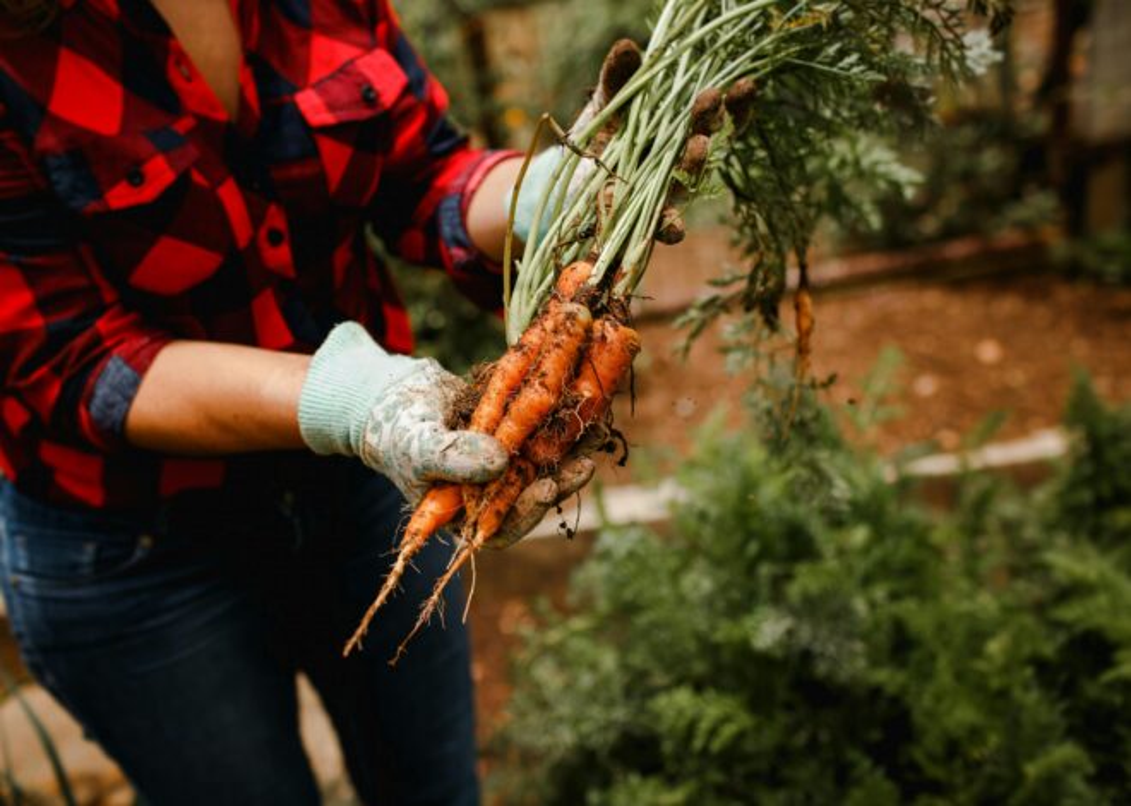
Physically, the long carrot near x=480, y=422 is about 29.8 cm in length.
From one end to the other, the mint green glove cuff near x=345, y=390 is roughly 8.1 cm.
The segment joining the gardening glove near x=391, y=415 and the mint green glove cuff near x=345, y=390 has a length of 3.8 cm.
